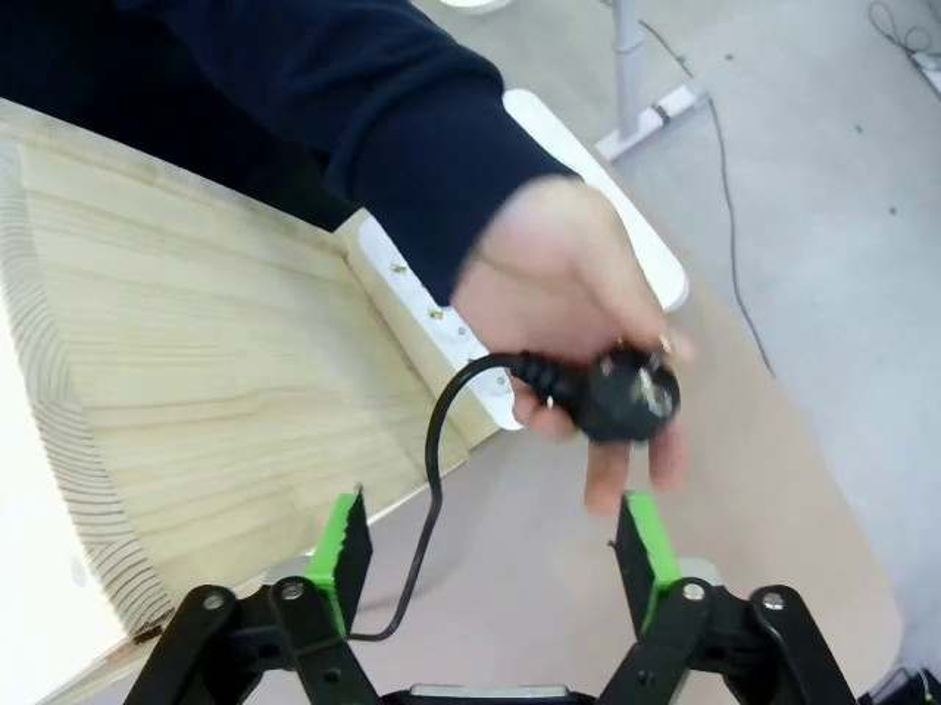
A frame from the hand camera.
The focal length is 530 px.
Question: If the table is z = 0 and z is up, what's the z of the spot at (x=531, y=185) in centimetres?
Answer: 22.7 cm.

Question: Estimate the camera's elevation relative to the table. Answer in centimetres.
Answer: 40.9 cm.

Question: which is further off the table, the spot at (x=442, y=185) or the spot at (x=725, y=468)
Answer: The spot at (x=442, y=185).

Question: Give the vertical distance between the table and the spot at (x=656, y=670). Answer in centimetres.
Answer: 33.5 cm.

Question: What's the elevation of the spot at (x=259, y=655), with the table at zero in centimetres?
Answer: 33.5 cm.

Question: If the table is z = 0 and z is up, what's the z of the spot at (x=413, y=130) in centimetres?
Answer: 23.5 cm.

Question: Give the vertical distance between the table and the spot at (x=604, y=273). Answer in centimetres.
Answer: 22.3 cm.

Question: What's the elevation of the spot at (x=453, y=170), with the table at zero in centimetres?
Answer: 23.2 cm.

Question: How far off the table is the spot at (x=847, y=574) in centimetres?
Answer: 0.0 cm.

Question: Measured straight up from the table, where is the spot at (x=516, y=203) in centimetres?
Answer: 22.8 cm.

